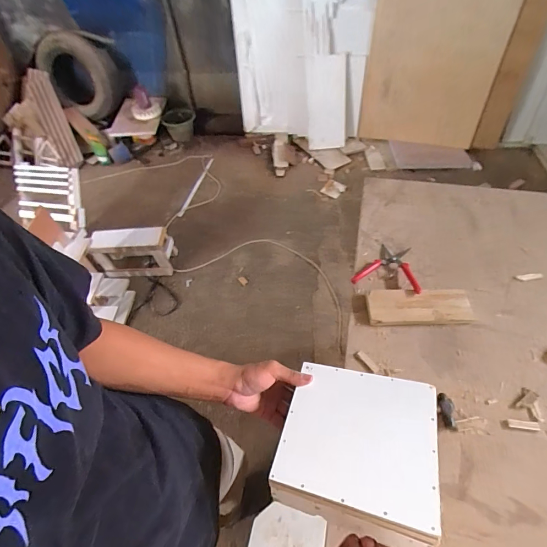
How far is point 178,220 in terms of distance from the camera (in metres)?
2.167

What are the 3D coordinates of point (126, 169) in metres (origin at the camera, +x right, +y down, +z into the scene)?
(-1.078, -0.767, 2.538)

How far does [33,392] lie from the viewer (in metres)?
0.245

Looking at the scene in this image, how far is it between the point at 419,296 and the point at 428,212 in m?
0.302

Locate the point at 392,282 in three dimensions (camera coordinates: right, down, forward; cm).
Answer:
(29.1, 2.1, 84.2)

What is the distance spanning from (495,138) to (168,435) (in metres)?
2.384

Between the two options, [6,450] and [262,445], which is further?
[262,445]

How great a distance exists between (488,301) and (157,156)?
8.069 ft

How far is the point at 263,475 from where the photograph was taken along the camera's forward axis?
1.237 metres

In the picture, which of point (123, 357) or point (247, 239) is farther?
point (247, 239)

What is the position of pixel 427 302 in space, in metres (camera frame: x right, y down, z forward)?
(0.348, 0.065, 0.778)

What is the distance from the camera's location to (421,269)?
0.843m

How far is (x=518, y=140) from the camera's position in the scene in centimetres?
206.2

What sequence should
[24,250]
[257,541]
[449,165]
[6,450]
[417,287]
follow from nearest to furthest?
1. [6,450]
2. [24,250]
3. [257,541]
4. [417,287]
5. [449,165]

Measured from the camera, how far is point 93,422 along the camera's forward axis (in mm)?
319

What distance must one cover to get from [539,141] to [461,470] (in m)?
2.236

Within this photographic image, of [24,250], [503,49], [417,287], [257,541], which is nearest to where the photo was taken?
[24,250]

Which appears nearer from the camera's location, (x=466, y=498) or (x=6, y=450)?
(x=6, y=450)

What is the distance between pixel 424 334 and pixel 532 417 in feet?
0.754

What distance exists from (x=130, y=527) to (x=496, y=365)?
0.697 meters

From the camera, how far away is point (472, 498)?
0.574 metres

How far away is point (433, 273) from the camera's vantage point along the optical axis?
833 millimetres

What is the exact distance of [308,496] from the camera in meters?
0.412
